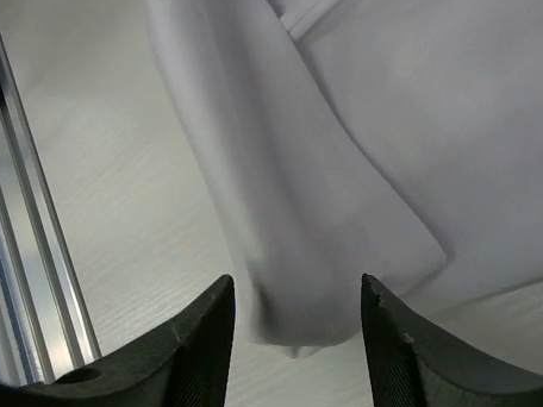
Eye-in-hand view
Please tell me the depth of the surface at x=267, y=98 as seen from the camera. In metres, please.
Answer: 0.190 m
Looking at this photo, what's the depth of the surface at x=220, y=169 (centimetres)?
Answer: 17.2 cm
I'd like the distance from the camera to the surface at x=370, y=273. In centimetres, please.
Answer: 16.8 cm
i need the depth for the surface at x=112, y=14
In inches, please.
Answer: 10.6 in
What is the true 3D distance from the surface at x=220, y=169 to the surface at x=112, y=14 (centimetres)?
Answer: 15.1 cm
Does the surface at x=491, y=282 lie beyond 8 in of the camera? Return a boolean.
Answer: False
